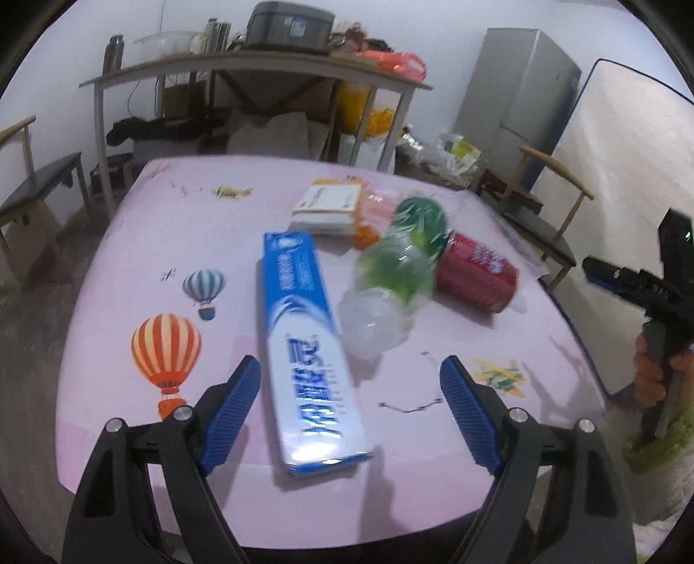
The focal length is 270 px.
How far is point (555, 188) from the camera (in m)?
1.245
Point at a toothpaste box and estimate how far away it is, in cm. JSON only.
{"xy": [305, 347], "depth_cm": 15.6}
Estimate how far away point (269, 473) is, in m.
0.124
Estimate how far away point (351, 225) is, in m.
0.275
